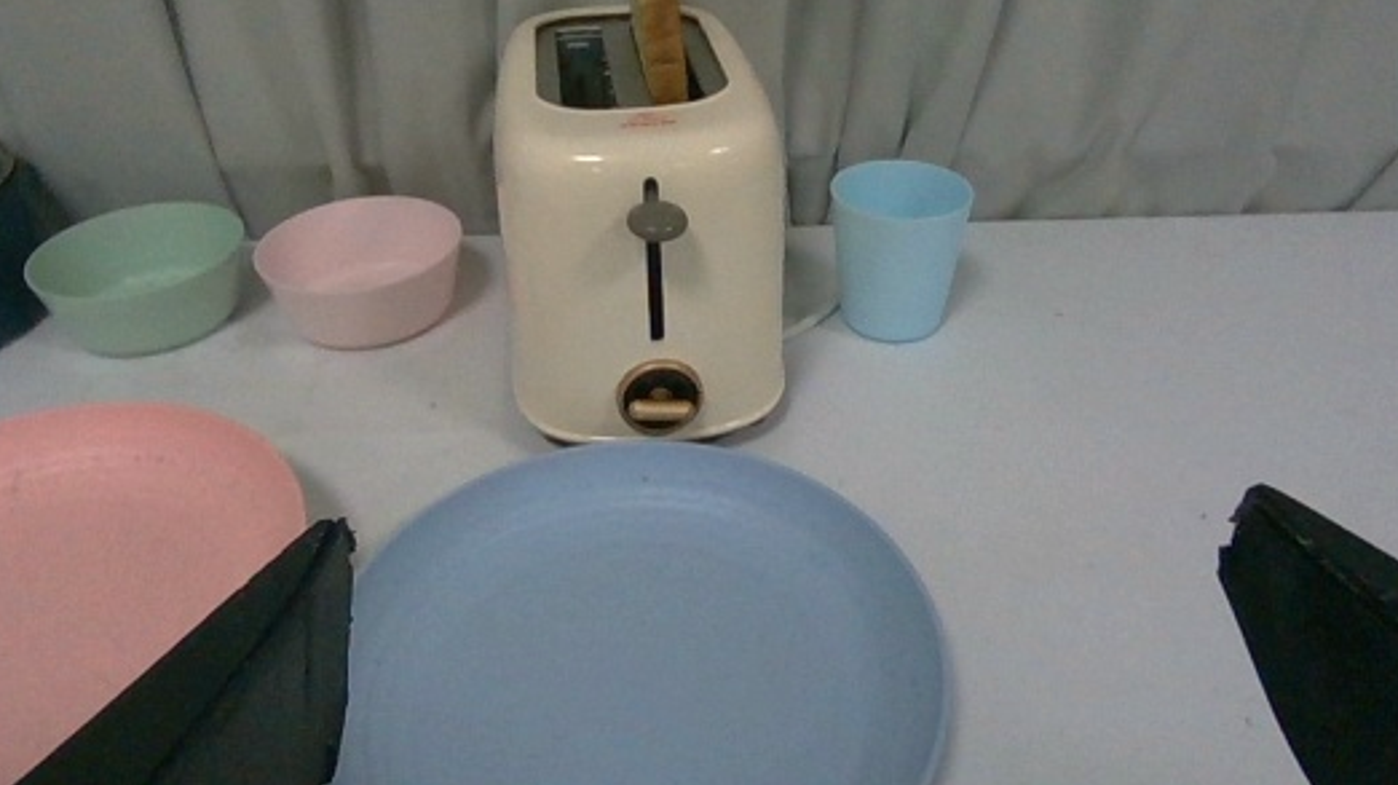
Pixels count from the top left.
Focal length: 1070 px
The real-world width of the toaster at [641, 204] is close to 0.126 m.
